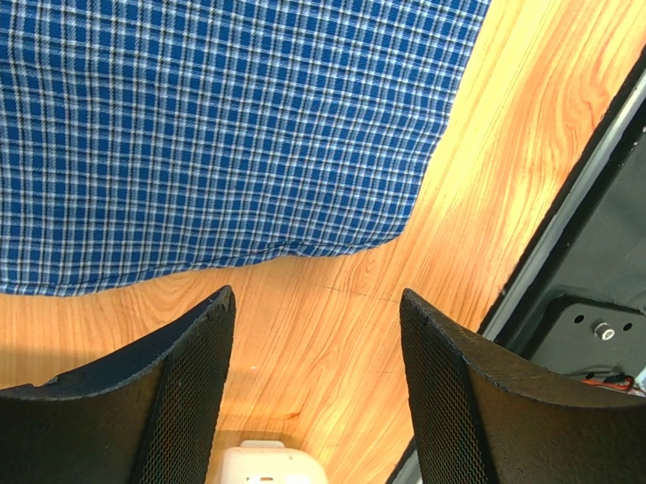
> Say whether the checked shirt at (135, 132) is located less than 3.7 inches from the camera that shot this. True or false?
false
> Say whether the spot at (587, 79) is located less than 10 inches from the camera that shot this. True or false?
true
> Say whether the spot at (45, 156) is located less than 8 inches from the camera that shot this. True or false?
true
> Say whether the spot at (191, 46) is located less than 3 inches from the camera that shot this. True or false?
false
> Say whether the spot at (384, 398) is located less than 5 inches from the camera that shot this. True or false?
false
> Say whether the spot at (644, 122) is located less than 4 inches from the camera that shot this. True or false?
false
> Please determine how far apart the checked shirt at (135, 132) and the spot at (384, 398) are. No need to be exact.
8 inches
